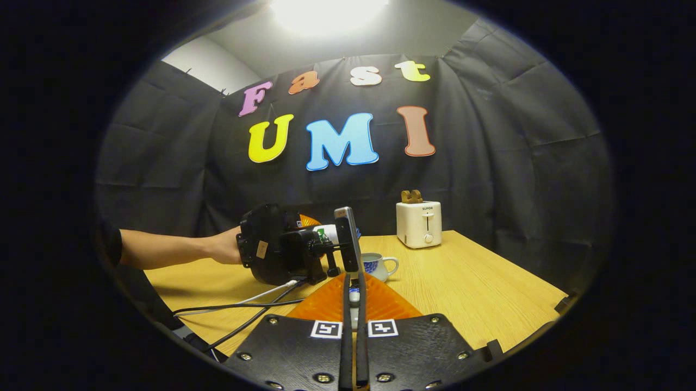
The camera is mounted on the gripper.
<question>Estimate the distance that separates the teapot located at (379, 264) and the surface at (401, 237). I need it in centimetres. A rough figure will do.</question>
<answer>Around 33 cm.</answer>
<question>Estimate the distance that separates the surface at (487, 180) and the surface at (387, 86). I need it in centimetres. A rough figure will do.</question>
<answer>Around 79 cm.</answer>
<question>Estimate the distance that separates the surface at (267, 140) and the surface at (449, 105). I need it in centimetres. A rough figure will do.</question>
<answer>Around 105 cm.</answer>
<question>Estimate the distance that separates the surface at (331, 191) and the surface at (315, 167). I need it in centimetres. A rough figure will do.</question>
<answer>Around 16 cm.</answer>
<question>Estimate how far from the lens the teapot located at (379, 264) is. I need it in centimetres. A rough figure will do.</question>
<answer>Close to 30 cm.</answer>
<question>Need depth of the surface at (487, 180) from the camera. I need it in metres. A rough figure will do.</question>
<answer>It's 0.58 m away.</answer>
